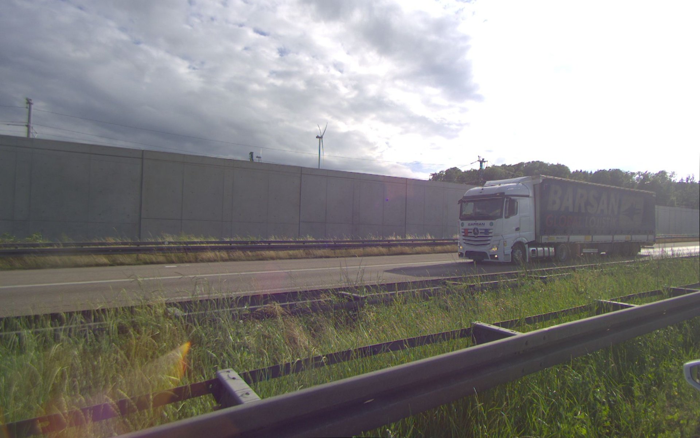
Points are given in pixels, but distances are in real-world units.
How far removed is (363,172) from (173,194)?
14.0 metres

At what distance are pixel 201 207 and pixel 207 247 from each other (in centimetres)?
649

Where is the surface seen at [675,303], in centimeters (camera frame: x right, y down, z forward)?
(387, 94, 430)

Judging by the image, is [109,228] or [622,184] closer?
[109,228]

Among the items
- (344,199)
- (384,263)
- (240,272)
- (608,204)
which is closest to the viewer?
(240,272)

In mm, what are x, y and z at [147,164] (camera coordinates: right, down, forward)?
(-11997, -3248, 21036)

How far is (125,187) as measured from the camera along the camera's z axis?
2048 cm

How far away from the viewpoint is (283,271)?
1215 centimetres

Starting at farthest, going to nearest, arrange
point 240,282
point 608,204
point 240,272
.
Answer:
point 608,204, point 240,272, point 240,282

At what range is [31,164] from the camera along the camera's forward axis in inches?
722

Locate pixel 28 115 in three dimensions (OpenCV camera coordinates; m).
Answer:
(-30.83, -9.75, 34.19)

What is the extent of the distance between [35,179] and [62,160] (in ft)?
4.88

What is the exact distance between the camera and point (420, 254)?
66.4 ft

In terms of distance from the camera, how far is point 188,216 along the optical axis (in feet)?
73.0

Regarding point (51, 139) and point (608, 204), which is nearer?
point (51, 139)

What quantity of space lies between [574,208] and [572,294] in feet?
51.7

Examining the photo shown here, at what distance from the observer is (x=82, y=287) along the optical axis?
28.6 feet

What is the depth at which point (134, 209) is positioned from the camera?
20.7 metres

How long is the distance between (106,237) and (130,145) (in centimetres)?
654

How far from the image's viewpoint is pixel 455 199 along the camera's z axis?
34962mm

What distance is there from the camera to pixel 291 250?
64.8ft

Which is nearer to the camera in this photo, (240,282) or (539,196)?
(240,282)

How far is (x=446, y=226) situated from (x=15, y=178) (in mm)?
30691
